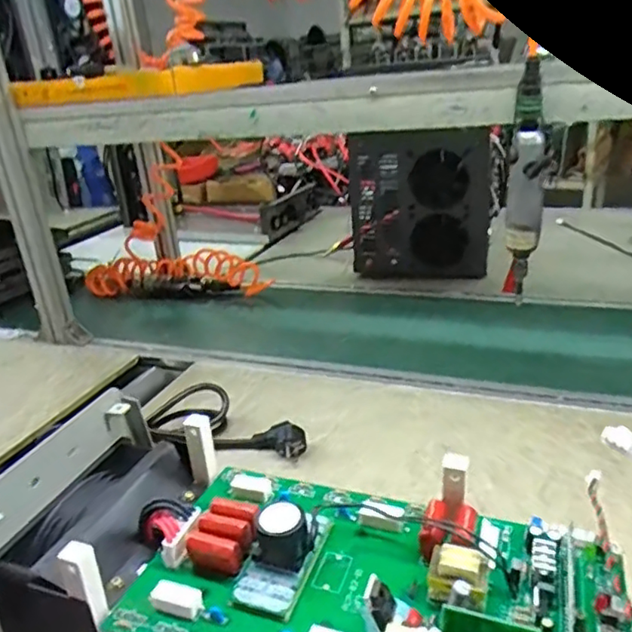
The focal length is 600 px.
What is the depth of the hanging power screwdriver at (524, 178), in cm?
69.3
